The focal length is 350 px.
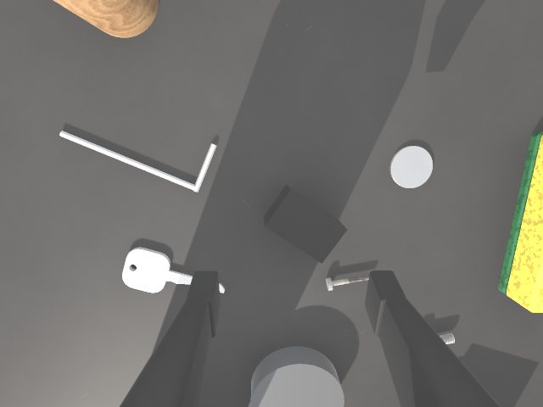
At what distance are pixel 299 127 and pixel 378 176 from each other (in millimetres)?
52

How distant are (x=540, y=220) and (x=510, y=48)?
0.302 feet

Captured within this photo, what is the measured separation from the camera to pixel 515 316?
0.221m

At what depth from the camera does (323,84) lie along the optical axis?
0.184 m

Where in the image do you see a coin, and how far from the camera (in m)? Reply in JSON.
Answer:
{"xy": [411, 166], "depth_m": 0.194}

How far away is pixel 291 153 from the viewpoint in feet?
0.626

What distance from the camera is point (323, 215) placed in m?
0.179

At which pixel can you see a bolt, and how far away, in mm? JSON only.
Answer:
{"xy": [344, 281], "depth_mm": 204}

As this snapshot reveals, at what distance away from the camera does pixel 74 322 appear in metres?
0.206

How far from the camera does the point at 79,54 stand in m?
0.174

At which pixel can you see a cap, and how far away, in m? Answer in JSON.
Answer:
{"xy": [296, 380], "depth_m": 0.203}

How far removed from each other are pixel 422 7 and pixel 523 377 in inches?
9.35

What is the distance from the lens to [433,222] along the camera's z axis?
0.669ft

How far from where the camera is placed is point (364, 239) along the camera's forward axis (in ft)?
0.669

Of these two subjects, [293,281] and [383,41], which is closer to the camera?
[383,41]

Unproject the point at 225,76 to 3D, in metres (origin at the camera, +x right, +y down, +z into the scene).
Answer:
(-0.024, -0.065, 0.180)

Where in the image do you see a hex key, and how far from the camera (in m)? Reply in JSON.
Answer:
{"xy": [144, 166], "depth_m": 0.185}

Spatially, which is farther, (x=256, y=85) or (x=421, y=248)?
(x=421, y=248)

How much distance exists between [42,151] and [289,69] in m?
0.135

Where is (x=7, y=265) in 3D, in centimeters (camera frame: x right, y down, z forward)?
(-14.7, 3.5, 19.6)
